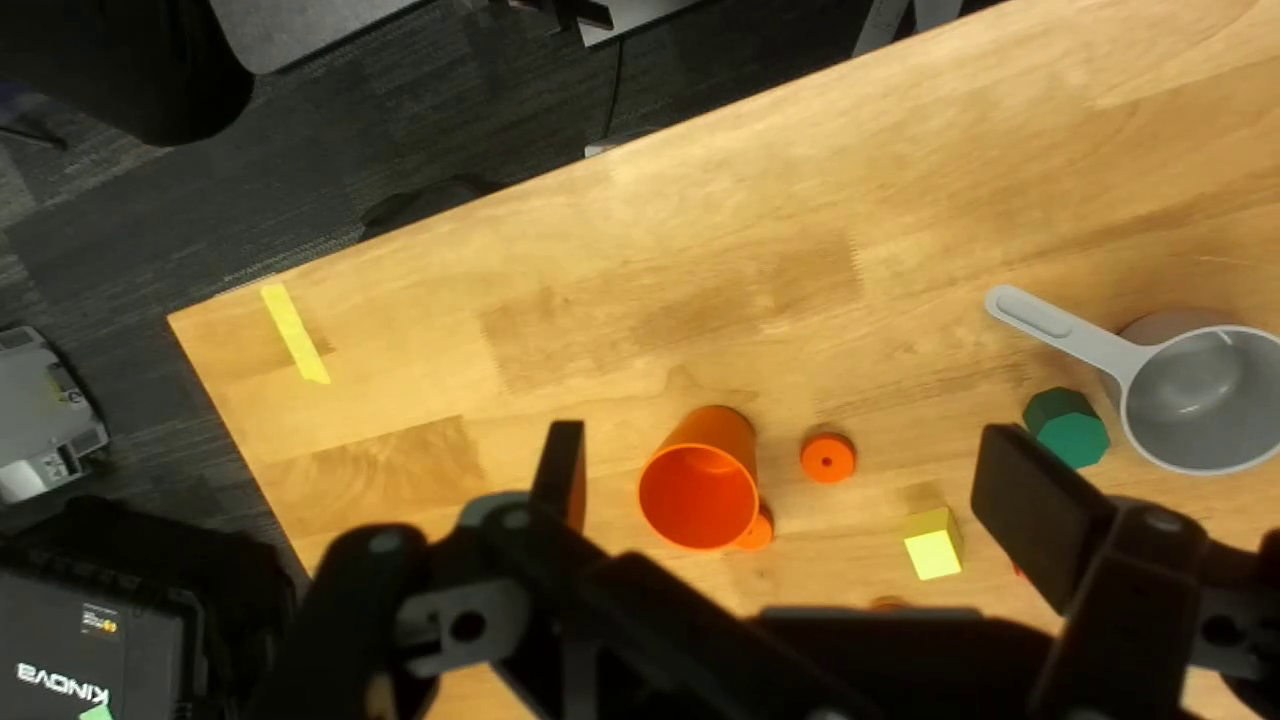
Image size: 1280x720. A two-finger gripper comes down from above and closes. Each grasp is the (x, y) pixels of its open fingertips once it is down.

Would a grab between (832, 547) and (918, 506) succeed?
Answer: No

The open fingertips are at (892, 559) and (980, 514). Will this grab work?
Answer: Yes

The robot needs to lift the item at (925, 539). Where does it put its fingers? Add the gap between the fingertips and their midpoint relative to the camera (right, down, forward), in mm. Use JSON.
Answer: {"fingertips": [[895, 544], [974, 525]], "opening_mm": 54, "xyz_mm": [201, 118, 509]}

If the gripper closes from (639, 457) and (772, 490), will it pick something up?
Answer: Yes

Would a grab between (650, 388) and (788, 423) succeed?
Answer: No

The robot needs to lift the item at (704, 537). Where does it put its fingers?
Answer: [[639, 453], [769, 499]]

